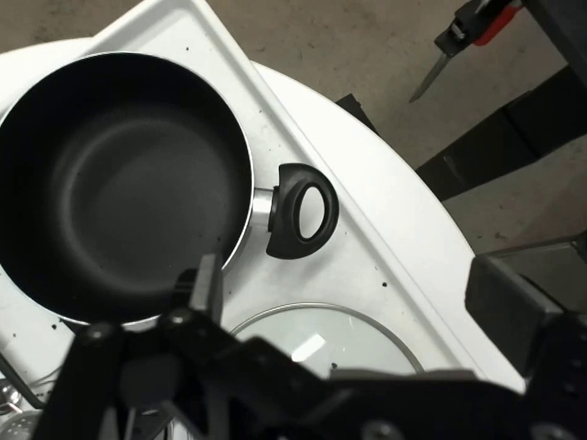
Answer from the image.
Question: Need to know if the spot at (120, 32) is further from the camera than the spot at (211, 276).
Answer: yep

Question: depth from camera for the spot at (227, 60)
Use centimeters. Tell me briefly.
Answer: Roughly 51.5 cm.

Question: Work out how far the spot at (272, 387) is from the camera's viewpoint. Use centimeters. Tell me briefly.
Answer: Around 8.6 cm.

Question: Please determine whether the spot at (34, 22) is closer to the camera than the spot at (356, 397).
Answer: nope

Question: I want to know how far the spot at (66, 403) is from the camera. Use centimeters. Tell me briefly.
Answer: I'd say 8.5 cm.

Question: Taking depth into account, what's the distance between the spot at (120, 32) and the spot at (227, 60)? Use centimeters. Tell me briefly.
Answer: Looks like 12.6 cm.

